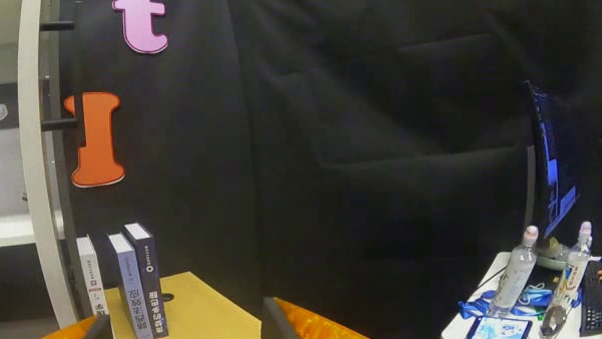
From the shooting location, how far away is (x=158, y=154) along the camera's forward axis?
34.88 inches

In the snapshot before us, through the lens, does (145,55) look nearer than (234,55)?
Yes

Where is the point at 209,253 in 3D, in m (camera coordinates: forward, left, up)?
(1.038, 0.301, -0.329)

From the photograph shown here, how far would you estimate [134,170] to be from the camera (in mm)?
833

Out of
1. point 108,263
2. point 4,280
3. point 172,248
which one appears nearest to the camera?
point 4,280

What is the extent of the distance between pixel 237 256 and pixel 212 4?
3.492 feet

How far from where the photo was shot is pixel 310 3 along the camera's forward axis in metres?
0.936

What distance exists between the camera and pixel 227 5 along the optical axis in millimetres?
1095

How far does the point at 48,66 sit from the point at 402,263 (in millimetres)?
983

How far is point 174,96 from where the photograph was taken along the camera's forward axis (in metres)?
0.919

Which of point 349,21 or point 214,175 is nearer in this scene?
point 349,21

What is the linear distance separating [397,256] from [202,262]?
0.644 metres

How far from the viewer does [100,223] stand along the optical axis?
0.764 meters

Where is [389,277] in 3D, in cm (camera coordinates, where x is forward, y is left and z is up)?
(91.8, -29.5, -35.5)

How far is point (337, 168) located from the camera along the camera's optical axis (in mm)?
986

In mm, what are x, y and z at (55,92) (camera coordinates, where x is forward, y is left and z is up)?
(307, 299, 118)

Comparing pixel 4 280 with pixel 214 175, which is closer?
pixel 4 280

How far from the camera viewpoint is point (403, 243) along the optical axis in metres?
0.893

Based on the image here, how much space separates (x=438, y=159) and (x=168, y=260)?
0.886m

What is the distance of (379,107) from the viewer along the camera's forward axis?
2.929 ft

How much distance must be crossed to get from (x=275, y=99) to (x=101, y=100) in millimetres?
559

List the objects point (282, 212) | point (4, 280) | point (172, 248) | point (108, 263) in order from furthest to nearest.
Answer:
point (282, 212), point (172, 248), point (108, 263), point (4, 280)

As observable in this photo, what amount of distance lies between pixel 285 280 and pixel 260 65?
0.873 metres
